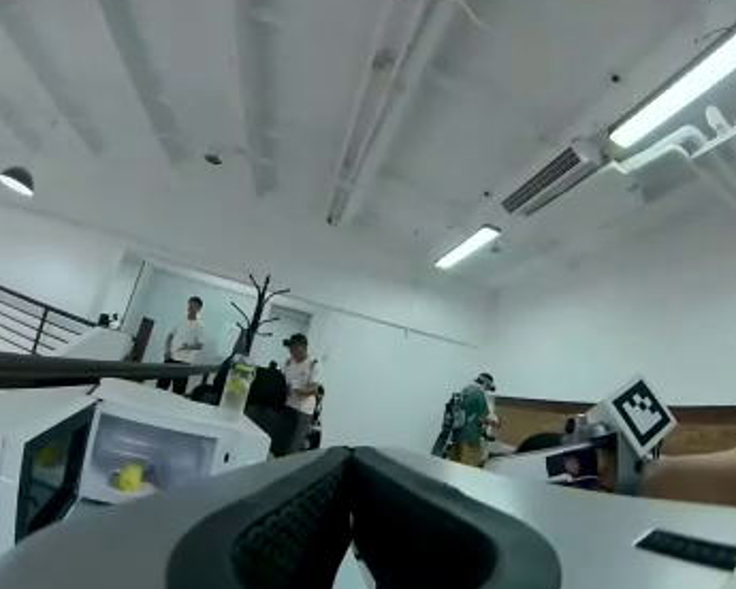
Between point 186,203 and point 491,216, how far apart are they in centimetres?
432.8

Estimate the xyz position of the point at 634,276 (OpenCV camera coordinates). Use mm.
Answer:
(2770, -181, 2846)

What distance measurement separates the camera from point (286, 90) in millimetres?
2734

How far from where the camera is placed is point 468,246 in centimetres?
339.9

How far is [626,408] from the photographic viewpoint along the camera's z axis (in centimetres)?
23.7

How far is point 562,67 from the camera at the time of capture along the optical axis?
1.80 m

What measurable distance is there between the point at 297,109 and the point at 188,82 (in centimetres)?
125.7

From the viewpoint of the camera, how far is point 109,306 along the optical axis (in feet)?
14.76

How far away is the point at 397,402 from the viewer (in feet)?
15.08

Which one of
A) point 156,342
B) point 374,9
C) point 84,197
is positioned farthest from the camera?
point 156,342

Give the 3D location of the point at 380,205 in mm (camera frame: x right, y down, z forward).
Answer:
(178, -1190, 4232)

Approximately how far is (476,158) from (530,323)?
8.016 feet

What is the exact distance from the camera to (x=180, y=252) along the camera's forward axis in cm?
427.7

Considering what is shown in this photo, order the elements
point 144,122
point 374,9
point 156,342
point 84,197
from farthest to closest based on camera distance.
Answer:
point 156,342 → point 84,197 → point 144,122 → point 374,9

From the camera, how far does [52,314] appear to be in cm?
345.1

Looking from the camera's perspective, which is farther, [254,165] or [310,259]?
[310,259]

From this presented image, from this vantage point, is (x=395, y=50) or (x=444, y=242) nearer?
(x=395, y=50)

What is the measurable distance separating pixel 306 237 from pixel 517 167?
304.9 cm

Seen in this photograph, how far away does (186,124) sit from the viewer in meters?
3.42

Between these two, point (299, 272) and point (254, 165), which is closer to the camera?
point (254, 165)

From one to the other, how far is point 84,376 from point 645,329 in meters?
4.01

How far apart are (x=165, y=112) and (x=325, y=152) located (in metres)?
2.14

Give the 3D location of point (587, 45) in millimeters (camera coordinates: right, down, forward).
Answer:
(1472, -1621, 1585)
